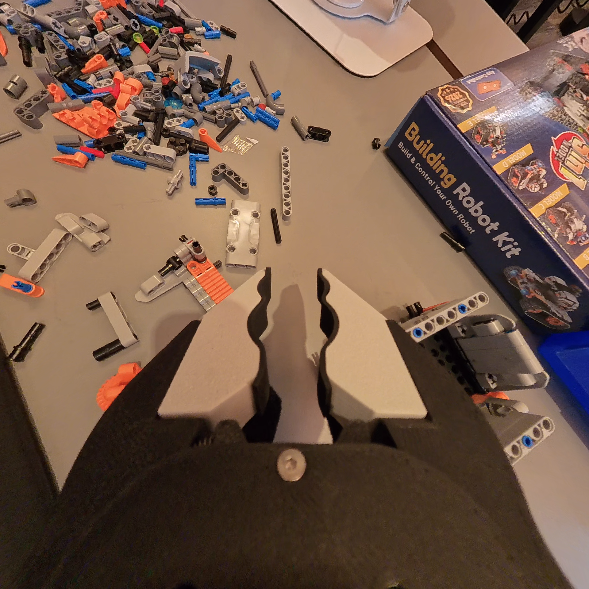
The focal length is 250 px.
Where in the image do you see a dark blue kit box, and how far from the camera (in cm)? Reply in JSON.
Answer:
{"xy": [510, 191], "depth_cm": 18.7}

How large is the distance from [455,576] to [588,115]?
0.38m

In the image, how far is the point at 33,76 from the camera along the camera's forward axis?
20.5 centimetres

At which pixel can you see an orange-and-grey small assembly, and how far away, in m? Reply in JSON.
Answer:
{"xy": [194, 277], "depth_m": 0.179}

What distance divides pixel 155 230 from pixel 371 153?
0.22m

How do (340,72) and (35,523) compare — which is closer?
(35,523)

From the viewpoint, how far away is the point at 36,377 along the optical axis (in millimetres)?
150

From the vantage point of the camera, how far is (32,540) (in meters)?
0.12

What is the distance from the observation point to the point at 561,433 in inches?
8.00

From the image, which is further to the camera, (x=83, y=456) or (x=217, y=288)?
(x=217, y=288)

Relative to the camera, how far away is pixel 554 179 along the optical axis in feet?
0.65

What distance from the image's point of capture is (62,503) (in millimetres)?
47

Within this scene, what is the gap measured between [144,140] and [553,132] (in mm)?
344

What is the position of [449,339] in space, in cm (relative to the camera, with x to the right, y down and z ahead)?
(10.2, 3.0, 16.2)

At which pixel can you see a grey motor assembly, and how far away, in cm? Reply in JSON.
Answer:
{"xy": [478, 347], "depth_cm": 14.7}

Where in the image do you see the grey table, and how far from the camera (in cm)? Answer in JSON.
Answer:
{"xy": [344, 178], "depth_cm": 23.6}

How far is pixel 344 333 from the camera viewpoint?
0.287 ft

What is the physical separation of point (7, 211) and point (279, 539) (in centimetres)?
25.8

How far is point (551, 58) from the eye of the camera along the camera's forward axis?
249 millimetres

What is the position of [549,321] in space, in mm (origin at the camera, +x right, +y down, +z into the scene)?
(213, 22, 206)
